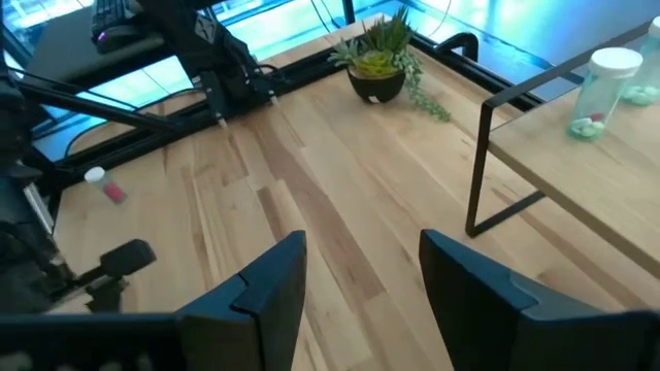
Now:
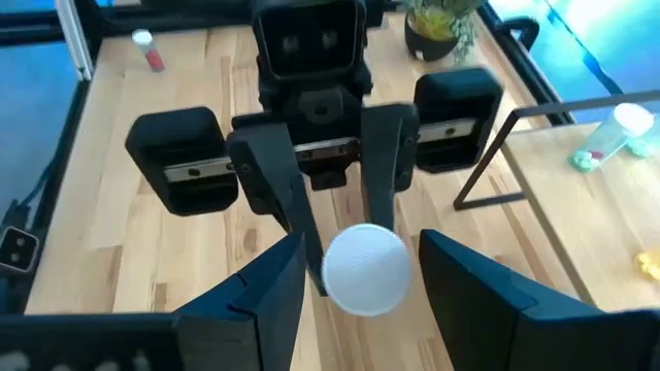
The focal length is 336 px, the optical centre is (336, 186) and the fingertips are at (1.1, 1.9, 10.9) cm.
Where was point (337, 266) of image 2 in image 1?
out of view
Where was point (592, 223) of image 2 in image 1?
[636, 192]
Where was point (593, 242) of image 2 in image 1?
[647, 213]
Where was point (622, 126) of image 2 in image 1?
[611, 70]
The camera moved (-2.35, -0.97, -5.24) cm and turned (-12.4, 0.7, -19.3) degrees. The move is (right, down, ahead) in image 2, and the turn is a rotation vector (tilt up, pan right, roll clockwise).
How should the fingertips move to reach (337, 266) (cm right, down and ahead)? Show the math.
Same point in image 1: out of view, so can't triangulate
Estimated depth ≈ 10.2 cm
Right of the camera = (x − centre x) × depth ÷ focal length = (337 − 336) × 10.2 ÷ 336 = 0.0 cm
Down from the camera = (y − centre y) × depth ÷ focal length = (266 − 186) × 10.2 ÷ 336 = 2.4 cm
From the fingertips = (right, down, depth) − fingertips = (0.0, 2.4, 10.2) − (1.1, 1.9, 10.9) = (-1.1, 0.5, -0.7) cm
Would the fingertips close on that exact spot? yes
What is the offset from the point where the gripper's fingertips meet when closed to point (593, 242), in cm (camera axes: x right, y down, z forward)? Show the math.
Same point in image 1: (647, 213)
Lens distortion: small
Corrected for the turn = (647, 213) rotated by (12.4, -0.7, 19.3) degrees = (618, 239)
Parallax in x = 618 − 593 = 25 px
Pixels from centre = 618 − 336 = 282 px
Depth = (focal length × move right − pixels from centre × move ahead) ÷ parallax = (336 × (-2.35) − 282 × (-5.24)) ÷ 25 = (-789.6 − (-1477.68)) ÷ 25 = 688.08 ÷ 25 = 27.5 cm
Right of the camera ≈ 21.3 cm
Down from the camera ≈ 4.7 cm
From the fingertips = (right, down, depth) − fingertips = (21.3, 4.7, 27.5) − (1.1, 1.9, 10.9) = (20.2, 2.8, 16.6) cm
Would the fingertips close on that exact spot? no
